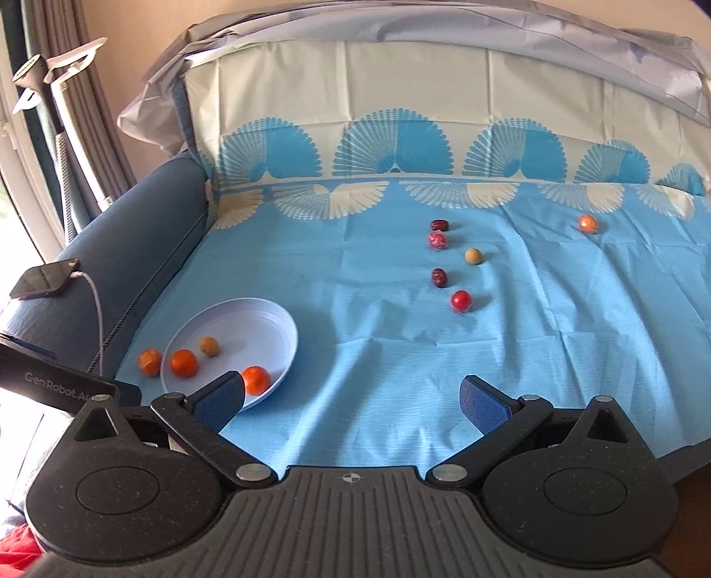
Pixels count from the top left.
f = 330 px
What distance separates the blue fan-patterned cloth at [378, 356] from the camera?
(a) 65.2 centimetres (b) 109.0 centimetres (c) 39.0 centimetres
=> c
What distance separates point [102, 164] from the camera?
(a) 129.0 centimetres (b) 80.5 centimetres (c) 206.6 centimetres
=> b
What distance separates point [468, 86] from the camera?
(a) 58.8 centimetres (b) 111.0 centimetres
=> a
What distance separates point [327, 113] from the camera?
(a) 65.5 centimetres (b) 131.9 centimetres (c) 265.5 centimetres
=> a
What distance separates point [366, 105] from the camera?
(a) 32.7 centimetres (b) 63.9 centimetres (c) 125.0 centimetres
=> b
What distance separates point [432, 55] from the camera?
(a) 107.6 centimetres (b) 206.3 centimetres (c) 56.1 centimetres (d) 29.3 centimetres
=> c
